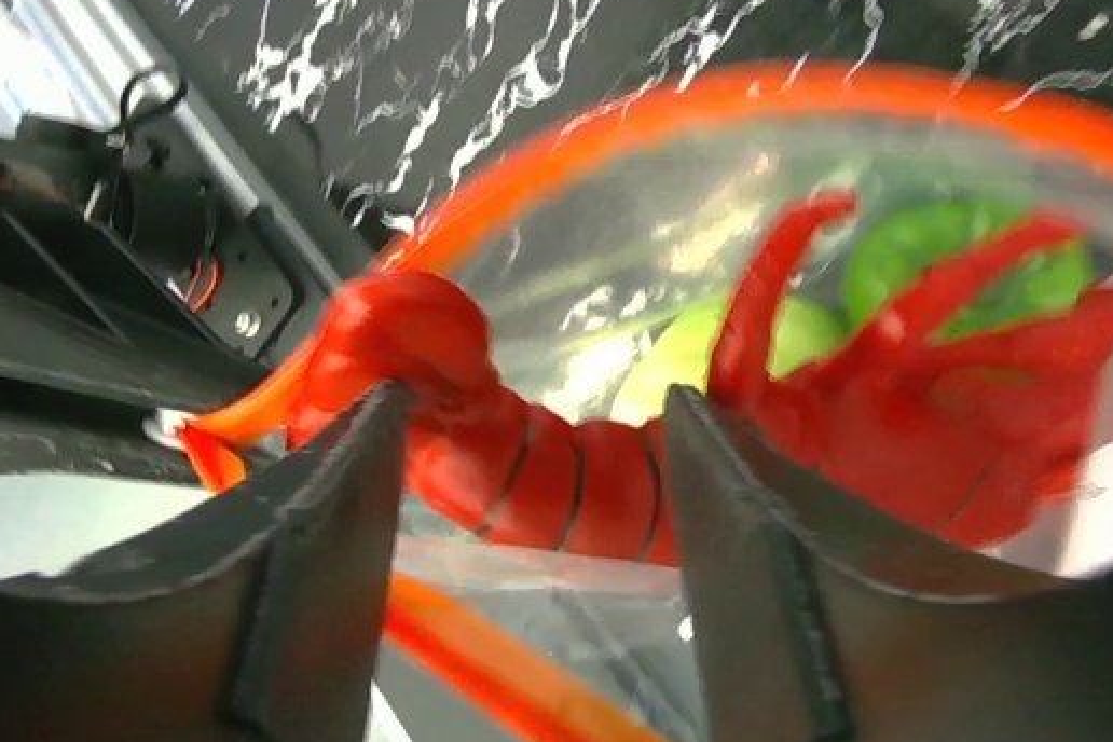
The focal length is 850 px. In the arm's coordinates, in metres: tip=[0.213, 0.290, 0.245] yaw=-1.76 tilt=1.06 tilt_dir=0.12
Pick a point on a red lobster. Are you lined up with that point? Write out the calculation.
Red lobster: pixel (579, 484)
Where the gripper would land if lowered vertically: (812, 384)
Error right in the picture ~ -0.004 m
Error up in the picture ~ -0.018 m
Picture right, in the arm's axes = (cos(yaw), sin(yaw)) = (cos(-1.76), sin(-1.76)) = (-0.188, -0.982)
Picture up, in the arm's axes = (-sin(yaw), cos(yaw)) = (0.982, -0.188)
Move = error right * picture right + error up * picture up = -0.004 * (-0.188, -0.982) + (-0.018) * (0.982, -0.188) = (-0.017, 0.007) m
New position = tip + move = (0.213, 0.290) + (-0.017, 0.007) = (0.196, 0.297) m
Length of the move = sqrt((-0.017)**2 + 0.007**2) = 0.018 m
Lined up (within 0.02 m)? 0.018 < 0.02, so yes
